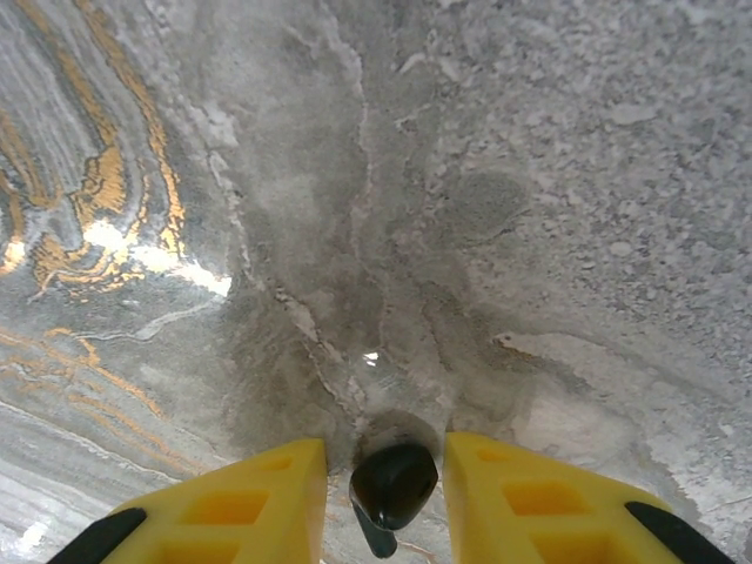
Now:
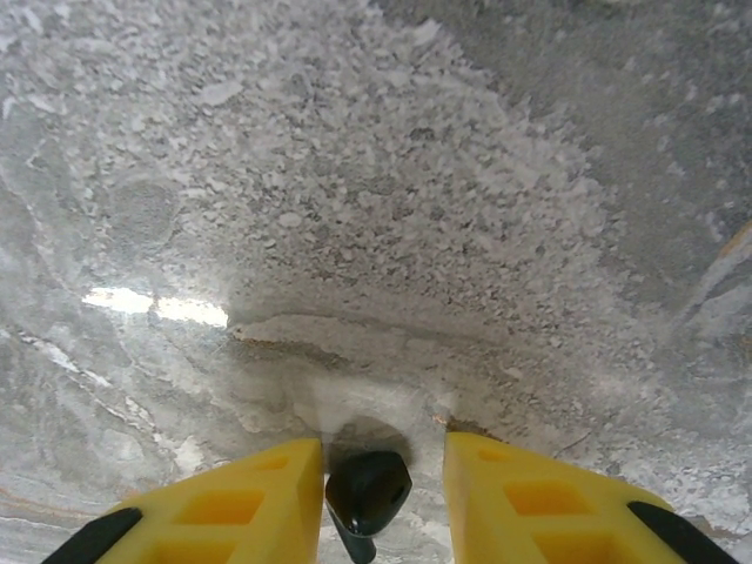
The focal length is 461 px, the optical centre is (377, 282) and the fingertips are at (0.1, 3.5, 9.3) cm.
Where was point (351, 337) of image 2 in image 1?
[607, 368]
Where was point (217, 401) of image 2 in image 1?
[443, 399]
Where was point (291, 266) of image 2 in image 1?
[595, 291]
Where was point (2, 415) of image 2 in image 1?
[205, 366]
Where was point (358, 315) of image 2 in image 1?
[627, 349]
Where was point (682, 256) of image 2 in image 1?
out of view
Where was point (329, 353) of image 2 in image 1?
[578, 377]
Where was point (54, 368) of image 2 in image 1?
[293, 332]
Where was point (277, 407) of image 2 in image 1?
[498, 416]
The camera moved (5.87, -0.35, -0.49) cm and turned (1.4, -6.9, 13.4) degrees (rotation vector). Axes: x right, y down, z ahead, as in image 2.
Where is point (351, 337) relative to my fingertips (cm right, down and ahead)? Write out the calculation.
Same point in image 1: (607, 368)
Lens distortion: small
With the camera's turn undone = (607, 368) rotated by (-1.4, 6.9, -13.4) degrees = (698, 320)
Shift in x = 698 - 351 = 347 px
Pixels from centre = 698 - 377 = 321 px
Depth = (focal length * move right - pixels from centre * move ahead) / shift = (461 * 5.87 - 321 * (-0.49)) / 347 = (2706.07 - (-157.29)) / 347 = 2863.36 / 347 = 8.3 cm
Right of the camera = (x - centre x) * depth / focal length = (351 - 377) * 8.3 / 461 = -0.5 cm
Down from the camera = (y - centre y) * depth / focal length = (337 - 282) * 8.3 / 461 = 1.0 cm
Offset = (right, down, depth) - fingertips = (-0.5, 1.0, 8.3) - (0.1, 3.5, 9.3) = (-0.6, -2.5, -1.0) cm
Is that point where the fingertips would close? no
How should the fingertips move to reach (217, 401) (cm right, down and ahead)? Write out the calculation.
Same point in image 1: (443, 399)
Lens distortion: small
With the camera's turn undone = (443, 399) rotated by (-1.4, 6.9, -13.4) degrees = (529, 389)
Shift in x = 529 - 217 = 312 px
Pixels from centre = 529 - 377 = 152 px
Depth = (focal length * move right - pixels from centre * move ahead) / shift = (461 * 5.87 - 152 * (-0.49)) / 312 = (2706.07 - (-74.48)) / 312 = 2780.55 / 312 = 8.9 cm
Right of the camera = (x - centre x) * depth / focal length = (217 - 377) * 8.9 / 461 = -3.1 cm
Down from the camera = (y - centre y) * depth / focal length = (401 - 282) * 8.9 / 461 = 2.3 cm
Offset = (right, down, depth) - fingertips = (-3.1, 2.3, 8.9) - (0.1, 3.5, 9.3) = (-3.2, -1.2, -0.4) cm
Is that point where the fingertips would close? maybe
